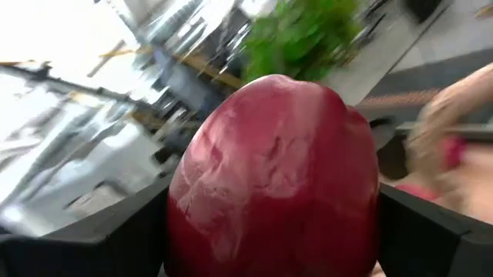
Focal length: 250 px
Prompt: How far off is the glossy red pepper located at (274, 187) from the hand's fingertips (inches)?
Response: roughly 1.8 in

